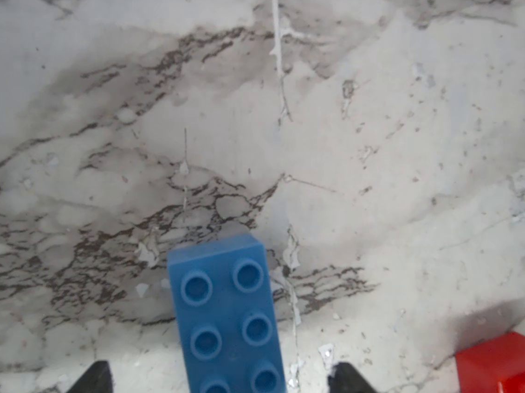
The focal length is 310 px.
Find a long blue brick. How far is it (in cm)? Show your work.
Position in the image: (228, 348)
Edges: (183, 356), (279, 341)
Apparent span = √((279 - 183)² + (356 - 341)²) = 97 px
Physical span ≈ 3.0 cm
Depth = focal length × physical span / apparent span = 310 × 3.0 / 97 = 9.6 cm
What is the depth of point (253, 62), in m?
0.12
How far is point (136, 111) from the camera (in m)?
0.11
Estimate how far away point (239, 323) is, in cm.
9.5
